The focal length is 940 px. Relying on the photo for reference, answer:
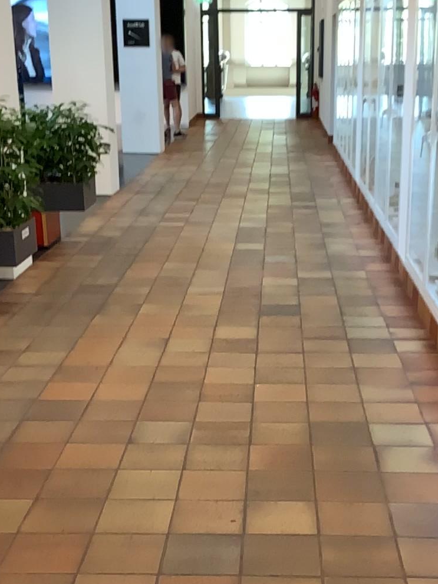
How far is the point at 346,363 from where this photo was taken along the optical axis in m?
4.67

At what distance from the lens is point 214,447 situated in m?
3.79

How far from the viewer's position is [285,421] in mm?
4038

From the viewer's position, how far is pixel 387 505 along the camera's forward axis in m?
3.29

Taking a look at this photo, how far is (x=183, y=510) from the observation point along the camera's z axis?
330 centimetres

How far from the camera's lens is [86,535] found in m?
3.12

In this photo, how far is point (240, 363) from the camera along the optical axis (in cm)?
470

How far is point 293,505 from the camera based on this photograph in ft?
10.9

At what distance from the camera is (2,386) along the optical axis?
4.48 m
